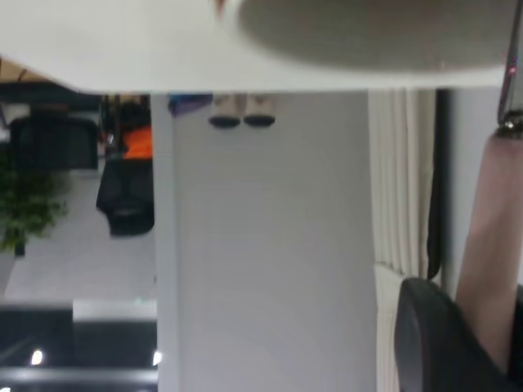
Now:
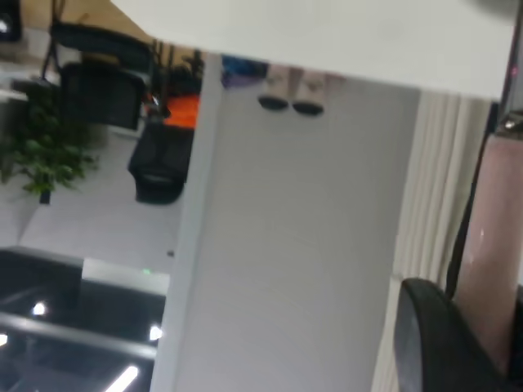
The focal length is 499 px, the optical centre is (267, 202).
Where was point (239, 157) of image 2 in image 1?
[201, 178]
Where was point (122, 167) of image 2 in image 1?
[91, 207]
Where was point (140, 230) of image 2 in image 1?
[121, 267]
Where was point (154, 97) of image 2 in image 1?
[108, 135]
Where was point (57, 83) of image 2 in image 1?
[8, 140]
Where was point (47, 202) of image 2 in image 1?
[23, 255]
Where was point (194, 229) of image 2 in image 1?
[170, 259]
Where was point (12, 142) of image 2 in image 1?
out of view
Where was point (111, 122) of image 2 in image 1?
[71, 167]
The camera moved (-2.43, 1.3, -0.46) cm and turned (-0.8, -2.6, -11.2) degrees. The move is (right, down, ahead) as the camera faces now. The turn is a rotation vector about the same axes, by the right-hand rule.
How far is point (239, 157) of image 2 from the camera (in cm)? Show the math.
Same point in image 1: (201, 178)
Lens distortion: small
Without the rotation = (201, 178) rotated by (0.8, 2.6, 11.2) degrees = (230, 161)
Shift in x = 230 - 239 = -9 px, too small to triangulate
Depth ≈ 144.3 cm
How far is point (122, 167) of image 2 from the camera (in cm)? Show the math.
Same point in image 1: (91, 207)
Lens distortion: small
Without the rotation = (91, 207) rotated by (0.8, 2.6, 11.2) degrees = (119, 168)
Shift in x = 119 - 122 = -3 px, too small to triangulate
Depth ≈ 365.2 cm
